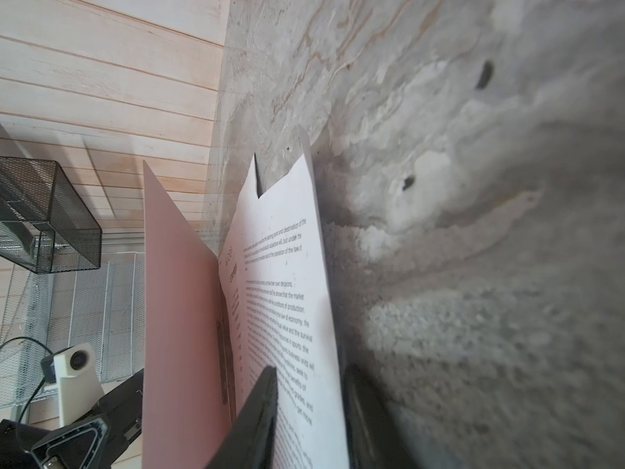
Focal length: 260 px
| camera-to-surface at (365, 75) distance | 0.087 m |
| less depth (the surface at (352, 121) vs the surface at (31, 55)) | the surface at (352, 121) |
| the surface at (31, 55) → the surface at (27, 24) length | 0.047 m |
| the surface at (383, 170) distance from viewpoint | 0.081 m |
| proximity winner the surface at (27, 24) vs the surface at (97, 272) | the surface at (27, 24) |
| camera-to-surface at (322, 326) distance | 0.104 m |
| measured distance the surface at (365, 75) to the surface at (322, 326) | 0.087 m |
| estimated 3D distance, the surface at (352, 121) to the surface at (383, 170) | 0.025 m |
